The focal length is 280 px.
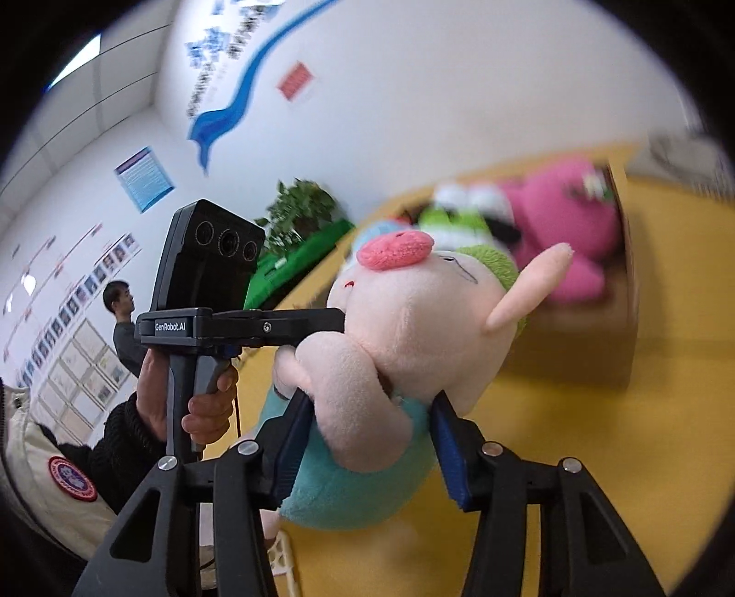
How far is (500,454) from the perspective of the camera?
73 millimetres

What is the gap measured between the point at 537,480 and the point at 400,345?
69 mm

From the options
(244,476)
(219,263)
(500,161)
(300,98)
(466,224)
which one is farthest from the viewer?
(300,98)

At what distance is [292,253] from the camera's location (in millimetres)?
1502

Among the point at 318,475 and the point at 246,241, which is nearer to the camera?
the point at 318,475

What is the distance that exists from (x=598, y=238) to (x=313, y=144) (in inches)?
54.76

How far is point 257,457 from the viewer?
7.8cm

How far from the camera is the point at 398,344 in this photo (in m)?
0.106

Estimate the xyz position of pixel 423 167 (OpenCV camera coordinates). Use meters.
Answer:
(0.223, -0.616, 1.034)

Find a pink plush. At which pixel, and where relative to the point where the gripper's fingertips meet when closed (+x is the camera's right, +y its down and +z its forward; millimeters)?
[565, 230], offset (220, -135, 123)

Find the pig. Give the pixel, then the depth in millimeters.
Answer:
(414,340), 106 millimeters

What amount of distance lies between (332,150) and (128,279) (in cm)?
206.9

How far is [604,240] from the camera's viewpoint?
0.746ft

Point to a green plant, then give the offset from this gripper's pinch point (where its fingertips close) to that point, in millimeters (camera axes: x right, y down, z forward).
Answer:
(299,216), offset (-375, -574, 1277)

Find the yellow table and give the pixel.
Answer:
(597,459)

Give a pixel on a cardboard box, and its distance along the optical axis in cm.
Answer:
(584, 349), 22.6 cm

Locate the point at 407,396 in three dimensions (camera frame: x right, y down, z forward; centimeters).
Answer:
(1.5, 3.2, 11.2)

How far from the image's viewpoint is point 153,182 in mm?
1824

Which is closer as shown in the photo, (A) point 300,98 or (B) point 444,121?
(B) point 444,121

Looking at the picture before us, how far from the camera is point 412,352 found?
10.6cm

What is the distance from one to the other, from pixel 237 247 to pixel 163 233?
2.586m

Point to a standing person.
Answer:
[122, 322]

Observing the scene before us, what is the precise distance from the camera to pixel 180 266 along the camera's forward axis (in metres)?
0.167
